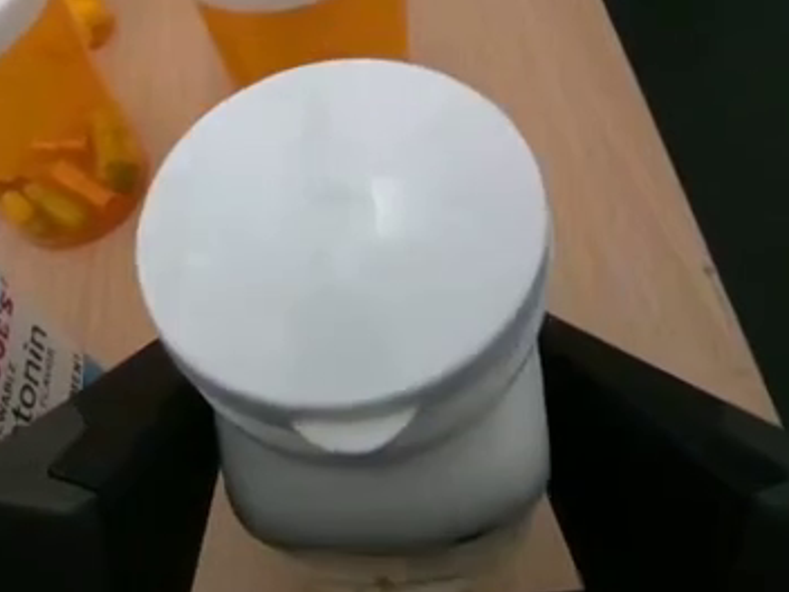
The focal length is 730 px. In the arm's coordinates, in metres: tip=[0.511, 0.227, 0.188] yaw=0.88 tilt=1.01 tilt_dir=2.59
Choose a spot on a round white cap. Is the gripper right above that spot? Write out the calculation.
Round white cap: at (346, 218)
Going straight down, the gripper lands at: (371, 354)
Error right in the image ≈ 0.003 m
Error up in the image ≈ -0.009 m (as if seen from straight overhead; perspective puts the point's pixel above the landing spot)
Image right, in the arm's axes = (cos(yaw), sin(yaw)) = (cos(0.88), sin(0.88)) = (0.637, 0.771)
Image up, in the arm's axes = (-sin(yaw), cos(yaw)) = (-0.771, 0.637)
Move = error right × image right + error up × image up = 0.003 × (0.637, 0.771) + (-0.009) × (-0.771, 0.637) = (0.009, -0.003) m
Goal = tip + move = (0.511, 0.227) + (0.009, -0.003) = (0.520, 0.224) m
Distance to move = √(0.009² + (-0.003)²) = 0.009 m
Lined up (within 0.02 m)? 0.009 < 0.02, so yes
